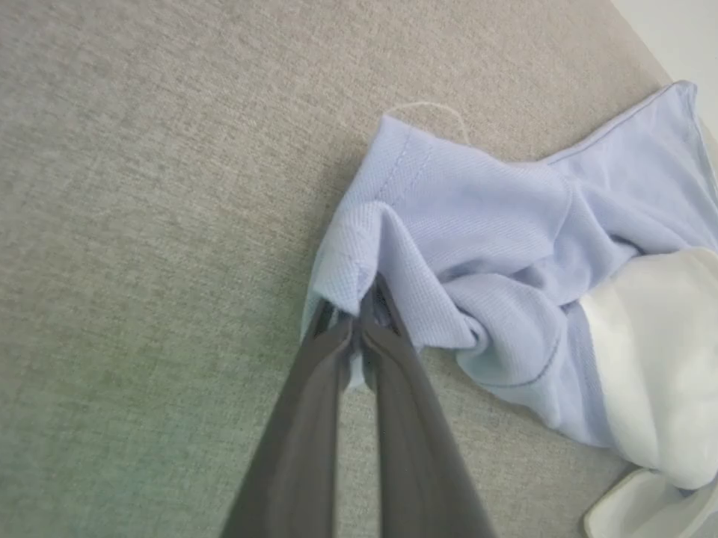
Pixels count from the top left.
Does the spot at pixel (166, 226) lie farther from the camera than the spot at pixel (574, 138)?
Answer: No.
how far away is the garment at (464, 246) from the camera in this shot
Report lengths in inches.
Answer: 5.5
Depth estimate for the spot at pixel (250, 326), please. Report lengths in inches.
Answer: 4.4
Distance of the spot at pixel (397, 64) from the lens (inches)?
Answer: 5.7
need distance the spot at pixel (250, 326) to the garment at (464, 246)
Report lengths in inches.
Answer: 3.2
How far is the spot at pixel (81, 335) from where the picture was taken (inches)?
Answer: 3.7
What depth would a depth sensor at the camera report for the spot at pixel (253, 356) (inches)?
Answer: 4.5
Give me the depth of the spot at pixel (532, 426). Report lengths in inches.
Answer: 6.9
